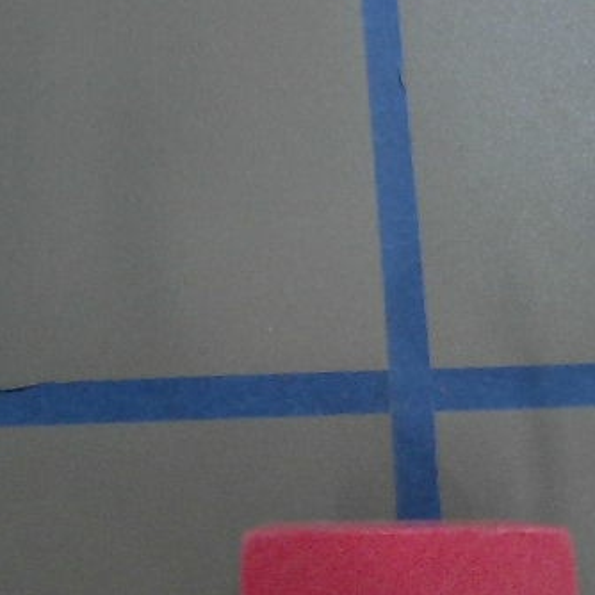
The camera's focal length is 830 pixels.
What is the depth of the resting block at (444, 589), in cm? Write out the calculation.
Physical span ~ 5.9 cm
Endpoints: (243, 589), (576, 589)
Span in pixels = 576 - 243 = 333 px
Depth = focal length * physical span / span in pixels = 830 * 5.9 / 333 = 14.7 cm
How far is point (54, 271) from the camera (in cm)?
20.5
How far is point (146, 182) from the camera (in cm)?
21.2
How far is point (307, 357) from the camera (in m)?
0.197
